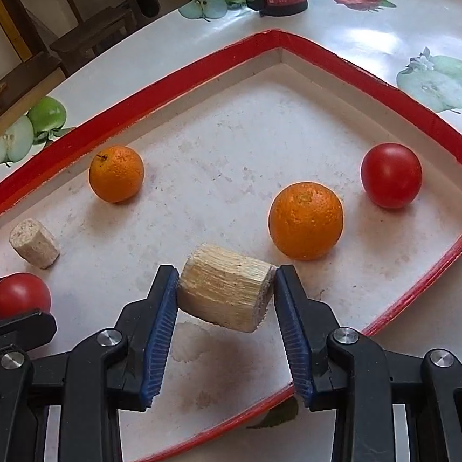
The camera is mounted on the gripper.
In this photo, which way should my eyes move to go from the small orange citrus fruit at column 307, row 215 to the small beige chunk at column 226, row 288, right or left? Answer: Left.
If you extend the line from the small orange citrus fruit at column 307, row 215 through the small beige chunk at column 226, row 288 beyond the small beige chunk at column 226, row 288, does it keep heading right or left horizontally? Answer: Left.
When a scanner sweeps this picture from top to bottom, does it reach the small beige chunk at column 226, row 288 earlier than the small orange citrus fruit at column 307, row 215? Answer: No.
